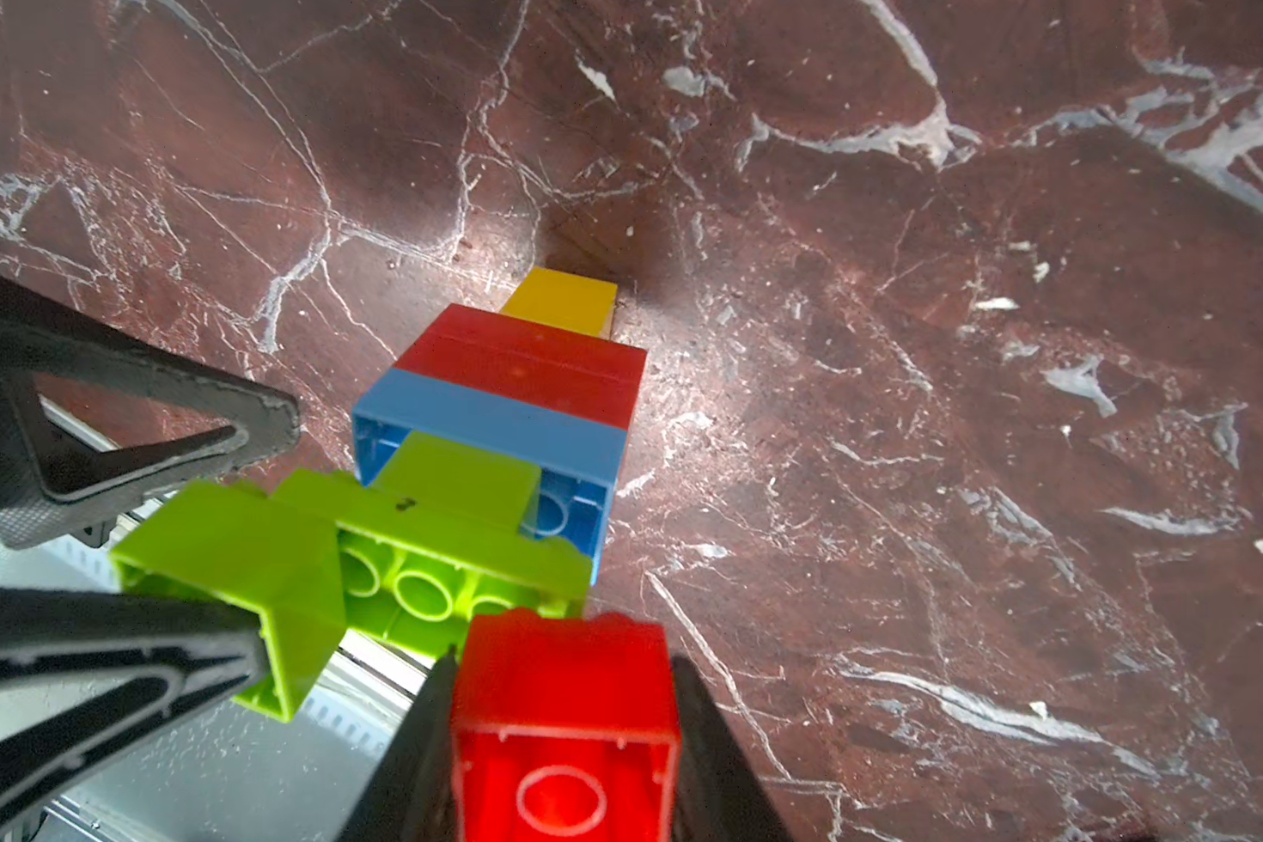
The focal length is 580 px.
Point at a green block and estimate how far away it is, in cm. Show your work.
Position in the image: (225, 544)
Edges: (169, 501), (330, 655)
Size in the image = sqrt((330 - 169)^2 + (655 - 501)^2) = 223 px
True size: about 4.2 cm
Distance = focal length * true size / size in the image = 580 * 4.2 / 223 = 10.9 cm
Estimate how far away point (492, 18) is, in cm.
18.6
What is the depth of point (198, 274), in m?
0.263
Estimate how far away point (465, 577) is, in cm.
11.4
